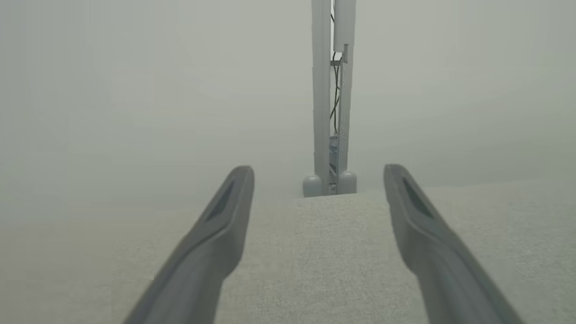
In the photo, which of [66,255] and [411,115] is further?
[411,115]

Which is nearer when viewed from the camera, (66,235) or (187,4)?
(66,235)

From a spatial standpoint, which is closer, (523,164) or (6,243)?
(6,243)

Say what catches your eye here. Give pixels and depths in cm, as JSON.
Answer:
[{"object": "grey post", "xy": [331, 42], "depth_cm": 60.2}]

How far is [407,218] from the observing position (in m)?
0.08

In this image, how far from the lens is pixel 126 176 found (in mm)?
690

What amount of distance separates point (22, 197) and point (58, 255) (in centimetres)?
48.6

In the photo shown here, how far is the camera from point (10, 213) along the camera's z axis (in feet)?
2.35

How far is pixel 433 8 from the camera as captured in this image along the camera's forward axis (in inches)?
22.35

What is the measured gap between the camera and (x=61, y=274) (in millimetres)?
311

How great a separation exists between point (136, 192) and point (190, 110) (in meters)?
0.22

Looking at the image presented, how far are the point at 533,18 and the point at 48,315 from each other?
2.738 ft

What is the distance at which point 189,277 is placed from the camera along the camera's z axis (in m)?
0.07

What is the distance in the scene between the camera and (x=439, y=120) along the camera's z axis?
65.8 centimetres

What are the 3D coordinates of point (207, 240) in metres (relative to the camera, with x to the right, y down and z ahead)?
(-0.018, 0.018, 0.076)

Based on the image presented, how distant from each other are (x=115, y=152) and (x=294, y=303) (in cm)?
55.0

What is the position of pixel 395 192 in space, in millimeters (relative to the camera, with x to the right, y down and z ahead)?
(31, 9, 92)

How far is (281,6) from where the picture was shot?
0.56 m
